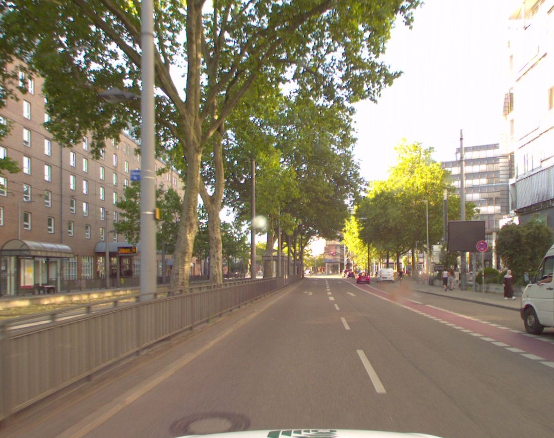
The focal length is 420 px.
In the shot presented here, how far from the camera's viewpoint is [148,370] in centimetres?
640

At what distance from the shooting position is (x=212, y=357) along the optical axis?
25.5ft

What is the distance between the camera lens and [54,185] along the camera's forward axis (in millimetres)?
48974

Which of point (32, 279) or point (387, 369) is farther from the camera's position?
point (32, 279)

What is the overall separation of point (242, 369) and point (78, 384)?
2.66 metres

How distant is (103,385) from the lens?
527 centimetres

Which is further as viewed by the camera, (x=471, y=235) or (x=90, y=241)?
(x=90, y=241)

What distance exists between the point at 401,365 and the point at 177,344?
13.6 ft

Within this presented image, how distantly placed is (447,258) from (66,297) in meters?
31.0

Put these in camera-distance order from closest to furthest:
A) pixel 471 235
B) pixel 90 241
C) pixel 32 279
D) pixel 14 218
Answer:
pixel 32 279, pixel 471 235, pixel 14 218, pixel 90 241

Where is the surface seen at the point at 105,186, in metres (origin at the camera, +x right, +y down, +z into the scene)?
(-23.72, -4.21, 60.91)

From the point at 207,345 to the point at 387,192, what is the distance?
56.3m

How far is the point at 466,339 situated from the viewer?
9593mm

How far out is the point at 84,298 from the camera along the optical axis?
25698 millimetres

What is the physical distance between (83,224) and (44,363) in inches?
2150

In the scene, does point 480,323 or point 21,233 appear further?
point 21,233

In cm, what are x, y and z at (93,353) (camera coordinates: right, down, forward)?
(-227, 166, 523)

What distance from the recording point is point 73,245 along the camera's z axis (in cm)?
5174

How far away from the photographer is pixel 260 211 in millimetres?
33254

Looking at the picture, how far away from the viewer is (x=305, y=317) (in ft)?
47.2

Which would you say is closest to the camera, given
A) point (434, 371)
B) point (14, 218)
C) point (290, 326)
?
point (434, 371)

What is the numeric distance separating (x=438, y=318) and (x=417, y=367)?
8326mm

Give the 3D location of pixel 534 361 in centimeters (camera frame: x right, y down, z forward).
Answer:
(460, 250, 709)
